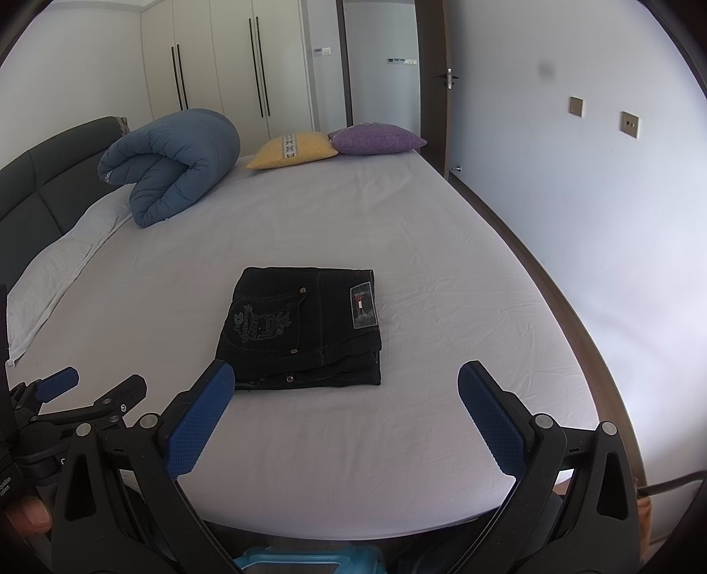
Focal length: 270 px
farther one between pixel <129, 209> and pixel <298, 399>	pixel <129, 209>
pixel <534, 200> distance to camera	49.3 in
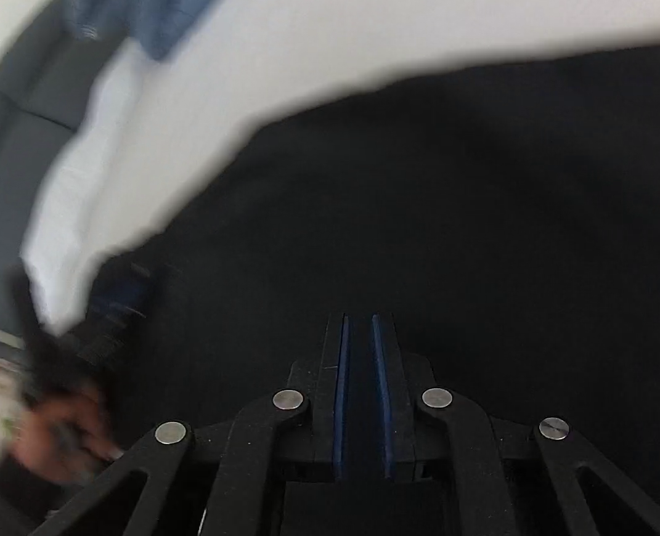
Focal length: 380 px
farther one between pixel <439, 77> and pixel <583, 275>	pixel <439, 77>
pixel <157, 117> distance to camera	27.4 in
